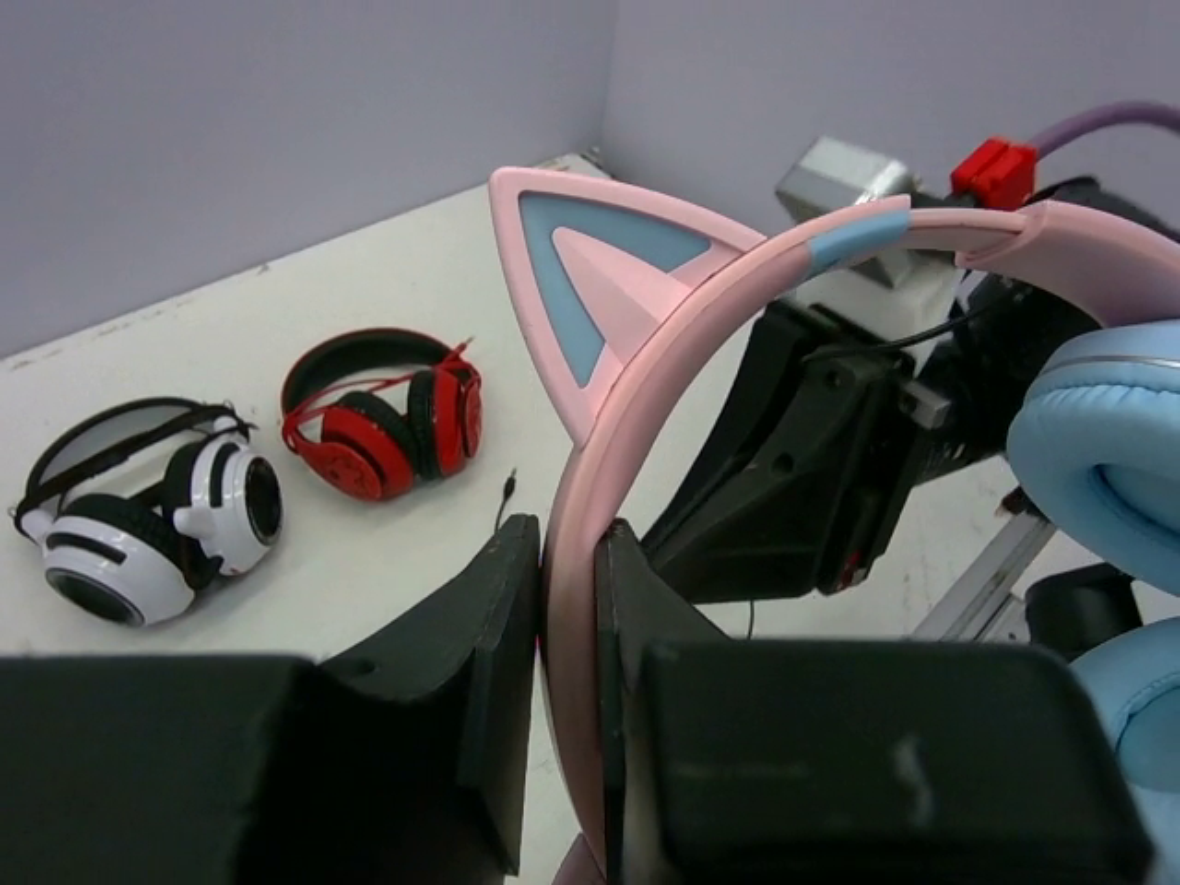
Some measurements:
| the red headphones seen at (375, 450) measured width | 155 millimeters. |
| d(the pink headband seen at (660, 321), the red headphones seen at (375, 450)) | 441 millimeters. |
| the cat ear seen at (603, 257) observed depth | 128 millimeters. |
